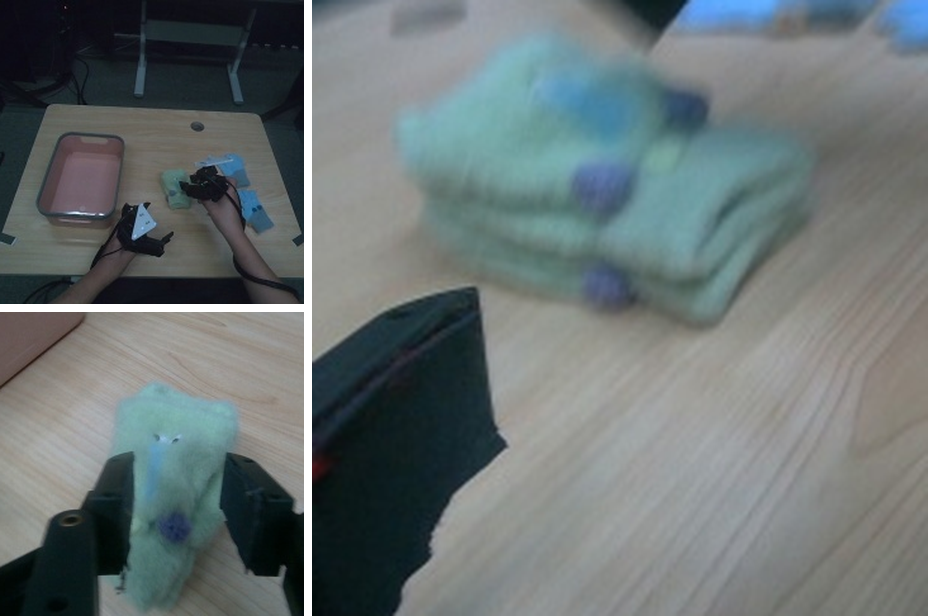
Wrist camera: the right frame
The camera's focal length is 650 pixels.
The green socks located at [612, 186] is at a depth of 18 cm.
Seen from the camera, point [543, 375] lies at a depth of 18 cm.
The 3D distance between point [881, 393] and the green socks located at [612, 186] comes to 9 cm.
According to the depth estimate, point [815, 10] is 30 cm from the camera.
